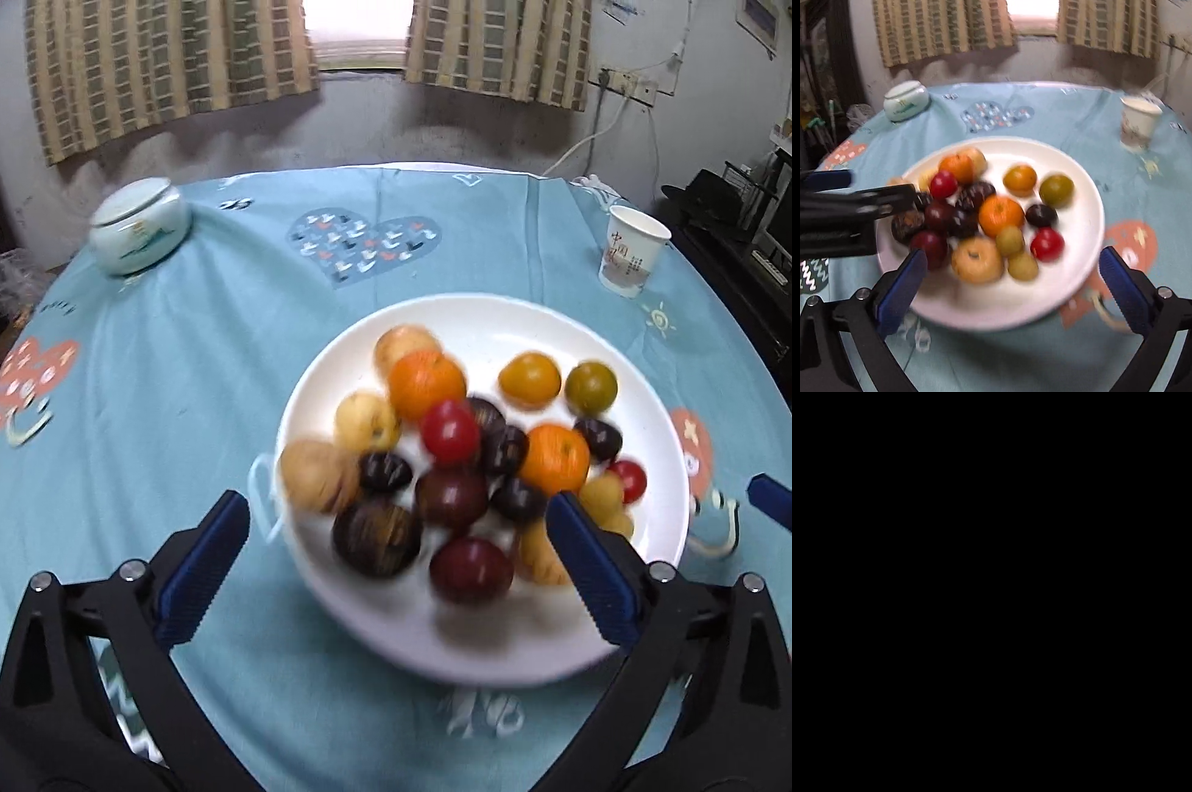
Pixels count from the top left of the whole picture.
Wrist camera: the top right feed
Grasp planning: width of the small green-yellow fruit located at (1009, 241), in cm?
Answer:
Best guess: 2.5 centimetres.
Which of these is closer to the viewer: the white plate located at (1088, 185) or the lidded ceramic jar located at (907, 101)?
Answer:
The white plate is nearer the lens.
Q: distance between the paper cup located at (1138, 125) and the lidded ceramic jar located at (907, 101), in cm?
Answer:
Best guess: 52.5 centimetres.
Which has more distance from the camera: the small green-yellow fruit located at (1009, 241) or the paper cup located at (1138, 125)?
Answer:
It's the paper cup.
